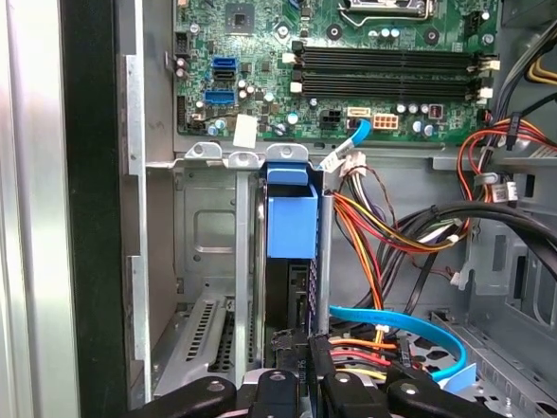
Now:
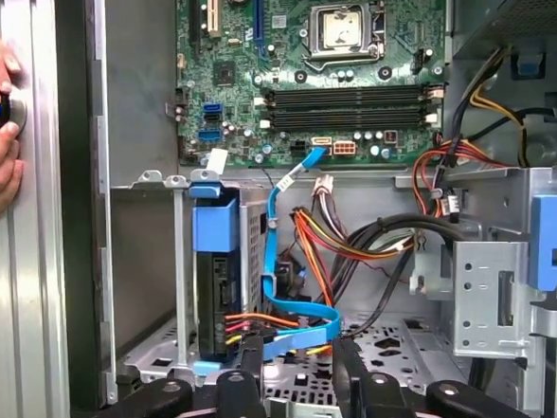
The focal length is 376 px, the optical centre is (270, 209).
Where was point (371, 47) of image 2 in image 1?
[420, 4]
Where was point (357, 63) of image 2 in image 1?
[402, 21]
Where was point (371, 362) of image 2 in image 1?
[427, 368]
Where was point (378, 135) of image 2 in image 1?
[424, 108]
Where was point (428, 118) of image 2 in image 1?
[482, 93]
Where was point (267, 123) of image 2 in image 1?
[299, 87]
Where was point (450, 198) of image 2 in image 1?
[509, 184]
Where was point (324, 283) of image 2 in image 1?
[373, 280]
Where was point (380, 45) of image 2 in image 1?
[429, 2]
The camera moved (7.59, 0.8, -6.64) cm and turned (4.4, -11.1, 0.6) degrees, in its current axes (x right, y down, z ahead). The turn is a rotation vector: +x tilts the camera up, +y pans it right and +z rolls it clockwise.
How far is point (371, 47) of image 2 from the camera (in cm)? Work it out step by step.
In image 1: (420, 4)
Lens distortion: small
With the camera's turn undone = (420, 4) rotated by (-4.4, 11.1, -0.6) degrees = (502, 20)
Parallax in x = 502 - 371 = 131 px
Pixels from centre = 502 - 270 = 232 px
Depth = (focal length * move right - pixels from centre * move ahead) / parallax = (376 * 7.59 - 232 * (-6.64)) / 131 = (2853.84 - (-1540.48)) / 131 = 4394.32 / 131 = 33.5 cm
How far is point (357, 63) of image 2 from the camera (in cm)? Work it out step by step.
In image 1: (402, 21)
Lens distortion: small
With the camera's turn undone = (402, 21) rotated by (-4.4, 11.1, -0.6) degrees = (482, 39)
Parallax in x = 482 - 357 = 125 px
Pixels from centre = 482 - 270 = 212 px
Depth = (focal length * move right - pixels from centre * move ahead) / parallax = (376 * 7.59 - 212 * (-6.64)) / 125 = (2853.84 - (-1407.68)) / 125 = 4261.52 / 125 = 34.1 cm
